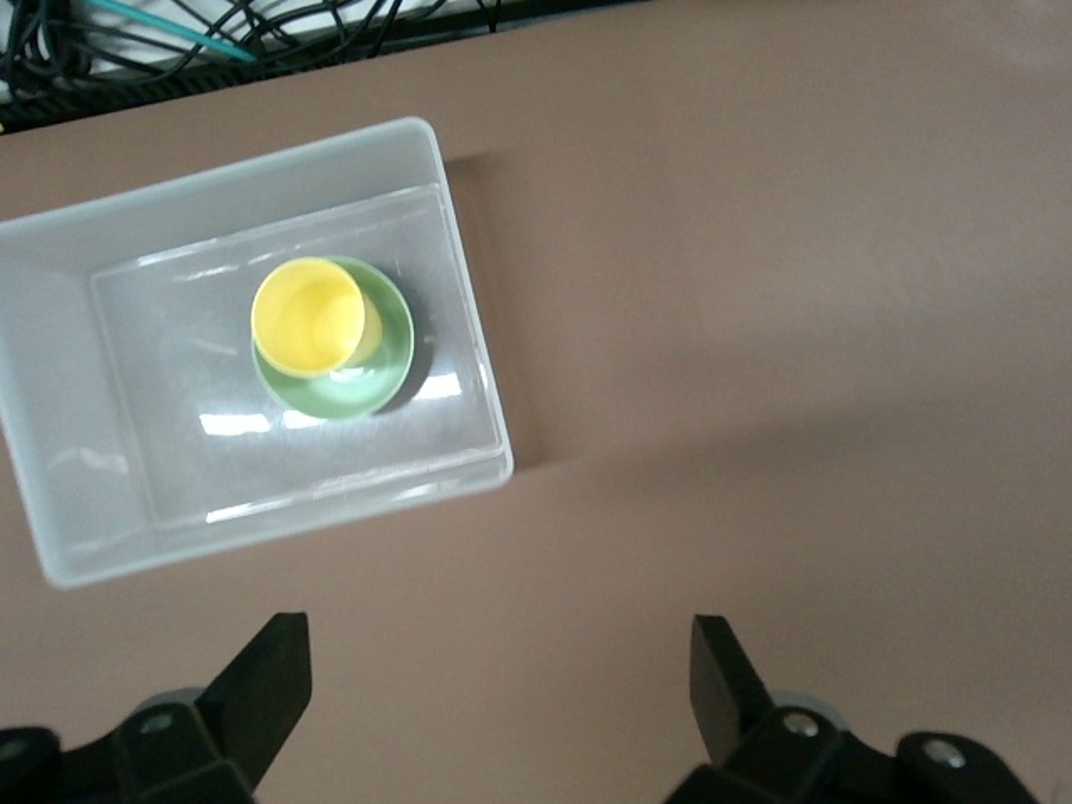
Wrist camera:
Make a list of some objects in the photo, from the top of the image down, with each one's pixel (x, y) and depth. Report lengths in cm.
yellow cup: [310, 319], 44.4 cm
green bowl: [369, 387], 48.1 cm
clear plastic bin: [141, 427], 52.0 cm

